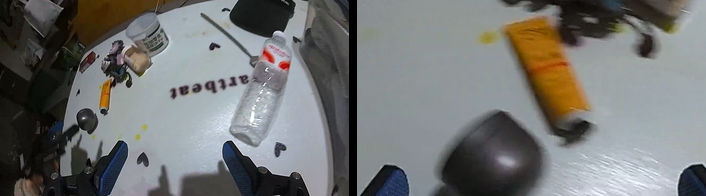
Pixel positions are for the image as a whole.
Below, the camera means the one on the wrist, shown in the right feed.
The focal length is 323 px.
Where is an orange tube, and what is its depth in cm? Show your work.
Position in the image: (547, 72)
Edges: (530, 88), (573, 68)
Apparent span = √((573 - 530)² + (88 - 68)²) = 47 px
Real span ≈ 3.3 cm
Depth = focal length × real span / apparent span = 323 × 3.3 / 47 = 22.7 cm
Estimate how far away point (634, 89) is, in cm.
23.9
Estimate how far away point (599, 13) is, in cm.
25.5
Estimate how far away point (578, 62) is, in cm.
24.9
